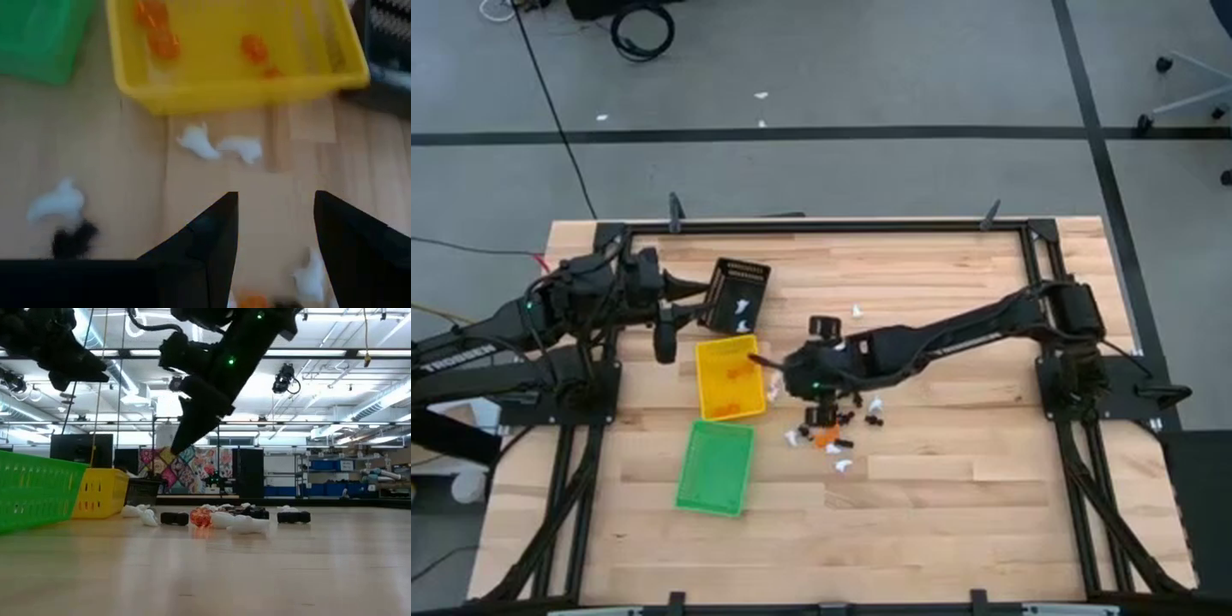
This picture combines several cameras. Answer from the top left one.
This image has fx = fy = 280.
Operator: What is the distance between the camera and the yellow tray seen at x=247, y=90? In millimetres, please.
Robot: 160 mm
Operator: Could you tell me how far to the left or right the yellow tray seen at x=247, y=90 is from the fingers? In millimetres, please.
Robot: Left: 11 mm
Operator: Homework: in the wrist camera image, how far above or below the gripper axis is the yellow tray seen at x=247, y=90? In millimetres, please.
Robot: Up: 34 mm
